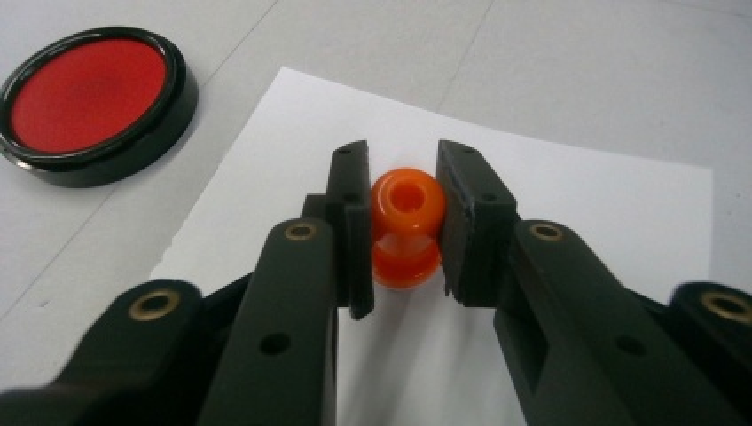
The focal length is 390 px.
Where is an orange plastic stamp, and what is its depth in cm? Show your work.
Pixel: (408, 201)
Edges: (407, 169), (407, 286)
Apparent size = 286 - 169 = 117 px
Real size ≈ 3.2 cm
Depth = focal length * real size / apparent size = 390 * 3.2 / 117 = 10.7 cm
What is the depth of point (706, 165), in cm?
12.5
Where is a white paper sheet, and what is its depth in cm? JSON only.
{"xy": [424, 377], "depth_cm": 10.1}
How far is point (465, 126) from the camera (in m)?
0.138
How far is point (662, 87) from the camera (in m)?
0.141
